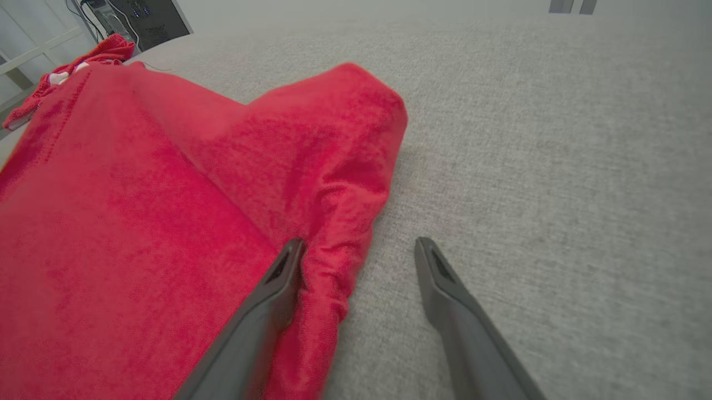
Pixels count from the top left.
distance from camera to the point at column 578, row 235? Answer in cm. 9.4 cm
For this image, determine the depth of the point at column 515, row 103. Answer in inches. 5.8 in
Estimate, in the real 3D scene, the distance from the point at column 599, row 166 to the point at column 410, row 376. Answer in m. 0.111 m
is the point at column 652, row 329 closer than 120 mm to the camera yes
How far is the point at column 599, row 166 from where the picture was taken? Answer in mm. 109 mm
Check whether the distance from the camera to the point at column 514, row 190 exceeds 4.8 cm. yes
